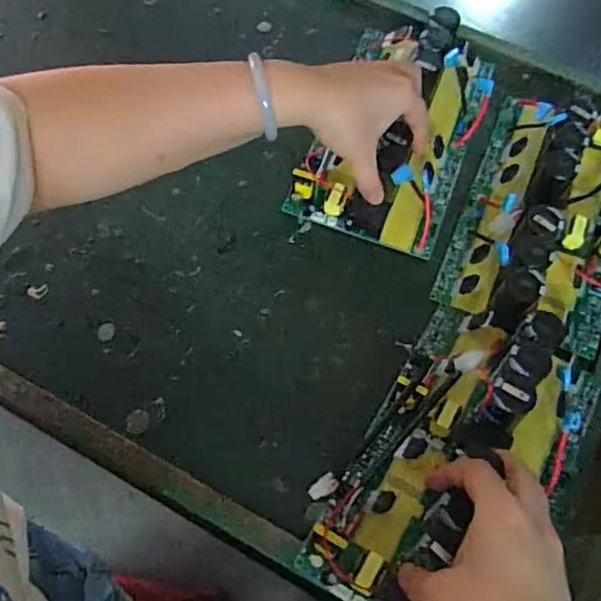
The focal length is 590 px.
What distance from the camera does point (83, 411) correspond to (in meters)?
0.45

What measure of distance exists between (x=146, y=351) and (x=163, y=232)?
11.3cm

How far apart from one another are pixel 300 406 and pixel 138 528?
2.128 ft

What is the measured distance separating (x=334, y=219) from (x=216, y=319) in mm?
138

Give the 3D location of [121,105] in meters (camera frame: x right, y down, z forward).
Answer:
(-0.118, -0.128, 0.380)

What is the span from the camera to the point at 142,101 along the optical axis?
0.38 metres

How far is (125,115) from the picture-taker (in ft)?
1.25

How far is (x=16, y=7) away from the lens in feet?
2.04

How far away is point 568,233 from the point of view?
500 millimetres

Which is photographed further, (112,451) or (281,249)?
(281,249)

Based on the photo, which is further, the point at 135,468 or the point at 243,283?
the point at 243,283

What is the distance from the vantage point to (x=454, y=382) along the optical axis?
1.424ft

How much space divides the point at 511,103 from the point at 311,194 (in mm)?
226

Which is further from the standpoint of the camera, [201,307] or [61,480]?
[61,480]

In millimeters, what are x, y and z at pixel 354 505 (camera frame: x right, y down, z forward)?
(37, 143, 411)

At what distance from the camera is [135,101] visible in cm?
38.4

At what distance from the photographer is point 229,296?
19.62 inches

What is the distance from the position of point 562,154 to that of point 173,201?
0.34 meters

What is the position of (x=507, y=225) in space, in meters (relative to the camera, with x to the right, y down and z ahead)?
(0.175, -0.064, 0.499)

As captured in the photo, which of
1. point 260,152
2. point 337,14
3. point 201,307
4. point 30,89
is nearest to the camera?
point 30,89

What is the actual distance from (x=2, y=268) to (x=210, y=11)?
1.148ft

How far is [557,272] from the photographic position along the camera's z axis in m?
0.50

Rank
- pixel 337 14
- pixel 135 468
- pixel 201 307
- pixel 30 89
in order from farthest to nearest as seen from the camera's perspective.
1. pixel 337 14
2. pixel 201 307
3. pixel 135 468
4. pixel 30 89
